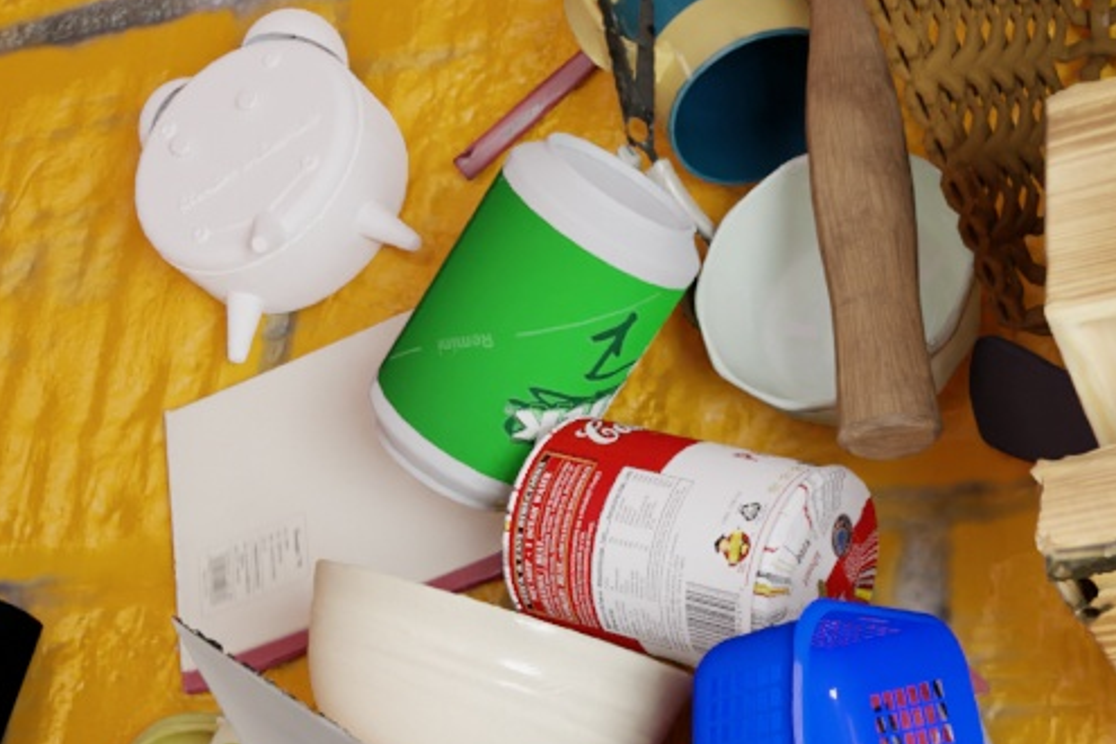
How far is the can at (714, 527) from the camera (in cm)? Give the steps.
Edge pixels: (507, 515), (871, 588)
True size ~ 14.2 cm
Size in pixels = sqrt((871 - 507)**2 + (588 - 515)**2) = 371 px
Focal length ~ 2070 px
Distance = focal length * true size / size in pixels = 2070 * 14.2 / 371 = 79.2 cm
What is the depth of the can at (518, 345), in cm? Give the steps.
Edge pixels: (635, 161), (434, 489)
True size ~ 15.6 cm
Size in pixels = sqrt((635 - 434)**2 + (489 - 161)**2) = 385 px
Distance = focal length * true size / size in pixels = 2070 * 15.6 / 385 = 83.9 cm
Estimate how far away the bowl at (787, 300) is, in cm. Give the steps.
Edge pixels: (693, 305), (980, 305)
True size ~ 11.4 cm
Size in pixels = 980 - 693 = 287 px
Distance = focal length * true size / size in pixels = 2070 * 11.4 / 287 = 82.2 cm
